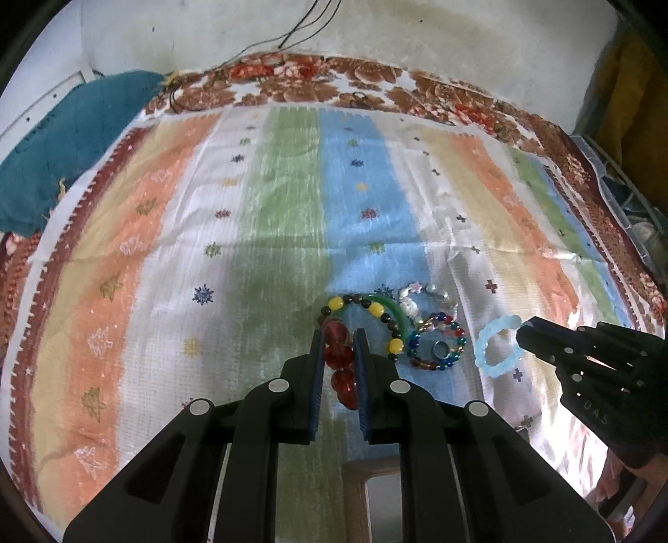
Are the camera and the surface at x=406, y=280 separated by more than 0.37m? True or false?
False
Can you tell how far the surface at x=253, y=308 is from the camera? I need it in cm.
23.6cm from the camera.
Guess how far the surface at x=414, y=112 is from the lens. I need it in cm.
Depth: 55.1cm.
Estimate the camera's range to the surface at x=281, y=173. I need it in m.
Somewhere near 0.345m.
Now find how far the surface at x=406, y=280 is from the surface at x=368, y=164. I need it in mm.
approx 214mm
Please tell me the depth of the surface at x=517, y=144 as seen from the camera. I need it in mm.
Depth: 590mm.
